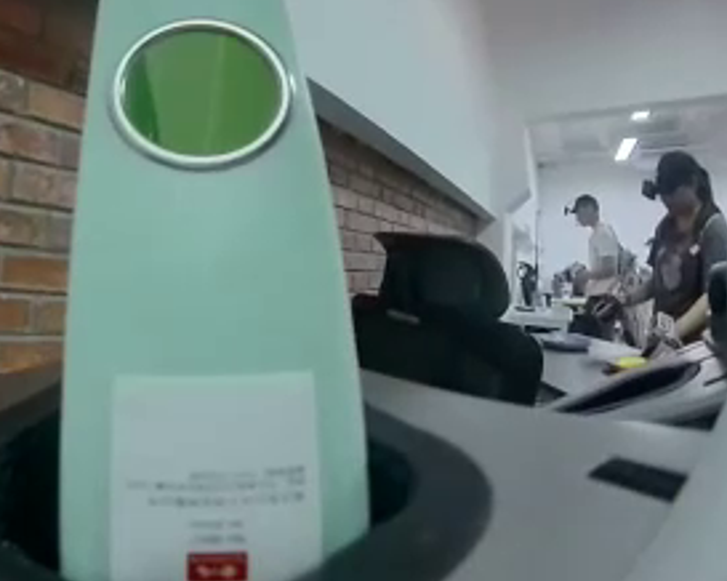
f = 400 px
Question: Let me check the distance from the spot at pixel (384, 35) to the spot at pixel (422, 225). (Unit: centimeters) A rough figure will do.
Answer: About 87 cm.

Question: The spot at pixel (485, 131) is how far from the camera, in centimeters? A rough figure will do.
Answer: 244 cm from the camera.

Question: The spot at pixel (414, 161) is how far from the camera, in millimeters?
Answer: Roughly 1333 mm from the viewpoint.

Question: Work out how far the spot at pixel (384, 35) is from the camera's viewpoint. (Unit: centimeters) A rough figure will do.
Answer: Somewhere near 101 cm.

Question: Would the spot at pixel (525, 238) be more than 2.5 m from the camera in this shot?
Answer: Yes.

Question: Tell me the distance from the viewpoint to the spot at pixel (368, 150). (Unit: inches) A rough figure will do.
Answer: About 49 in from the camera.

